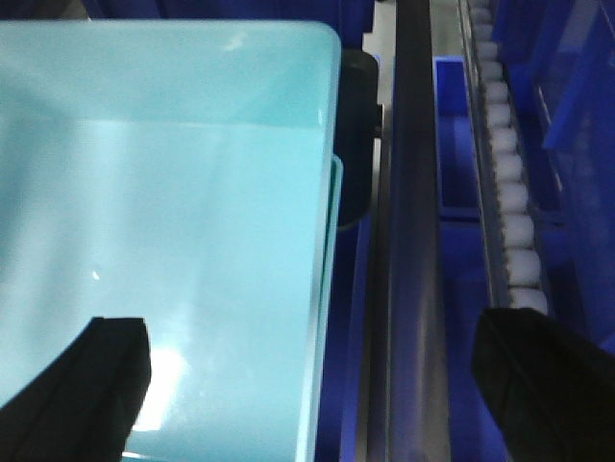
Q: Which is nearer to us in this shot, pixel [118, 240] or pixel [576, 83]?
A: Pixel [118, 240]
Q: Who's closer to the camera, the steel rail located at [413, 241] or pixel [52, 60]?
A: Pixel [52, 60]
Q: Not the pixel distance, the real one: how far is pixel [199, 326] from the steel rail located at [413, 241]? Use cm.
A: 16.5 centimetres
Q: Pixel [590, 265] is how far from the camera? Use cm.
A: 32.8 centimetres
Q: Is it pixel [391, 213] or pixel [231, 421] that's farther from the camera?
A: Pixel [391, 213]
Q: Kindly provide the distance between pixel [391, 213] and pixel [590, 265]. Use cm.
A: 13.8 centimetres
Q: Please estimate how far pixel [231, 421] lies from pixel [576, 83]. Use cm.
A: 34.3 centimetres
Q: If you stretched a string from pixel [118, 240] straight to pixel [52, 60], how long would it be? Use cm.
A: 11.7 centimetres
